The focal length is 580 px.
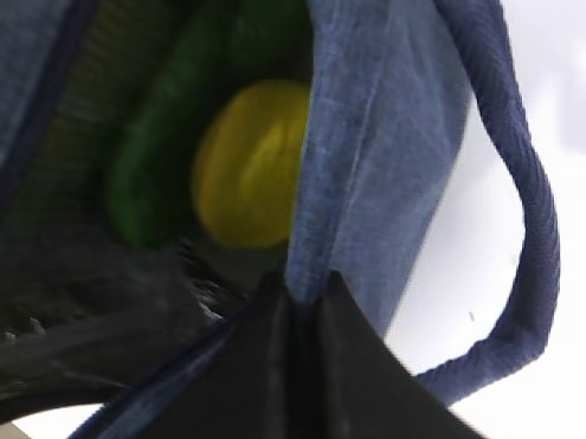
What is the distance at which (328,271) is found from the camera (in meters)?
0.108

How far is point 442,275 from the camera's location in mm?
288

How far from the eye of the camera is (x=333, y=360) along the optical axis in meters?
0.085

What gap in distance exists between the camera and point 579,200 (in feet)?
0.883

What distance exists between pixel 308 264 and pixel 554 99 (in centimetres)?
22.0

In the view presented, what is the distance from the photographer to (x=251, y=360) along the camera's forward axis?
0.085 meters

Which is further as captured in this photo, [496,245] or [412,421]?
[496,245]

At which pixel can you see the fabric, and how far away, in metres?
[302, 289], 0.105 metres

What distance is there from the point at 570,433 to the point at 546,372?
0.090 feet

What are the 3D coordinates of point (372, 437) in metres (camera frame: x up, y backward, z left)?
(-0.024, -0.067, -0.009)

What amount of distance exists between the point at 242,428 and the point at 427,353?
0.235 meters

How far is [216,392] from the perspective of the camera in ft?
0.255

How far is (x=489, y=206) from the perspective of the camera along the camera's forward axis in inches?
11.11

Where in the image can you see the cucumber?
[163, 141]

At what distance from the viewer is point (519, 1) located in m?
0.284

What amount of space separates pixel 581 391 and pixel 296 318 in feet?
0.703

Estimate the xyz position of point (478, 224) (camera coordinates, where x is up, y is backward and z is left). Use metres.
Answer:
(-0.002, -0.283, -0.091)

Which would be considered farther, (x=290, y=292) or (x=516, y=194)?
(x=516, y=194)

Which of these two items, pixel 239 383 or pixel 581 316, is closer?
pixel 239 383

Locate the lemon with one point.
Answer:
[251, 165]
